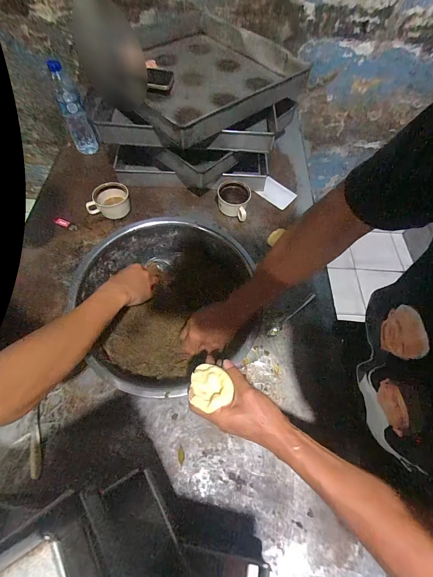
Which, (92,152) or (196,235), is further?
(92,152)

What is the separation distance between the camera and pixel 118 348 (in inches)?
20.14

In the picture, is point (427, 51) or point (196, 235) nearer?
point (196, 235)

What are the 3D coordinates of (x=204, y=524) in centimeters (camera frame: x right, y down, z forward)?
(-2.0, 38.7, 43.4)

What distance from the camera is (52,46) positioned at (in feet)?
3.167

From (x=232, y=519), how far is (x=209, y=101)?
36.71 inches

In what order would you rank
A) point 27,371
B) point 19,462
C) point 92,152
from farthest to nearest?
point 92,152, point 19,462, point 27,371

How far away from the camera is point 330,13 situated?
84.9 cm

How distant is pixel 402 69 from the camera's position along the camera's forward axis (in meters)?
0.964

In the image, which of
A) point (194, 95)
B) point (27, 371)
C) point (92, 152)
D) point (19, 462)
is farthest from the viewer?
point (92, 152)

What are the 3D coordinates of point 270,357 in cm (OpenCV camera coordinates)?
(11.7, 15.0, 57.6)

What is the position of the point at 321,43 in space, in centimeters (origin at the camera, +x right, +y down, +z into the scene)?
(36.5, -85.4, 92.0)

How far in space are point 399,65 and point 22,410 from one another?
1443 mm

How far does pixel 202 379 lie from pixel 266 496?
267mm

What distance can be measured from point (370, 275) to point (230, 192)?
1222 millimetres

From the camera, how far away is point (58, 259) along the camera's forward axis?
660 millimetres

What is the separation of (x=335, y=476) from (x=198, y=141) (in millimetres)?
699

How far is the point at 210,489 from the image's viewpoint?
461mm

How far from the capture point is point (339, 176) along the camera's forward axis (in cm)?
143.9

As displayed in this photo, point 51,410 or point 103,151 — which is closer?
point 51,410

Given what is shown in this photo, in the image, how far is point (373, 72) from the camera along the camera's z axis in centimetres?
97.4

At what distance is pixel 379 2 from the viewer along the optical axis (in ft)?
2.694

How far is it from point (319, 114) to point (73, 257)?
3.688 ft
